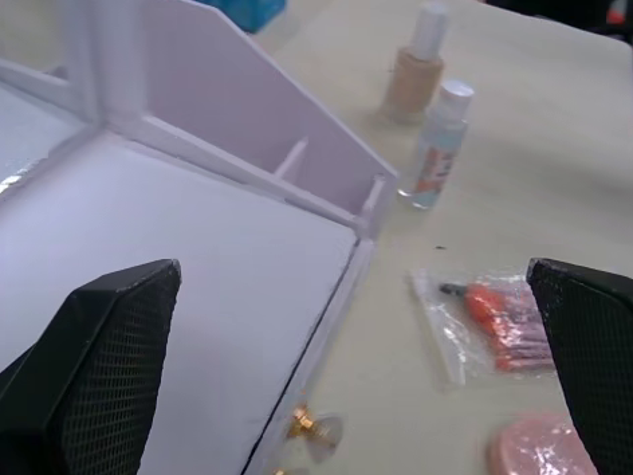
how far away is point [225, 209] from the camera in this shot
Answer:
8.5 in
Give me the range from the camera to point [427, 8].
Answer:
17.2 in
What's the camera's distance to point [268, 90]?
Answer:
12.6 in
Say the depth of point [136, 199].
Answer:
8.3 in
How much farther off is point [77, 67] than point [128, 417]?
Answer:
5.1 in
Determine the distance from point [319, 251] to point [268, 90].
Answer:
5.9 in
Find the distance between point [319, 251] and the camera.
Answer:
8.3 in
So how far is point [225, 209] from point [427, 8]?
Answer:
12.4 in
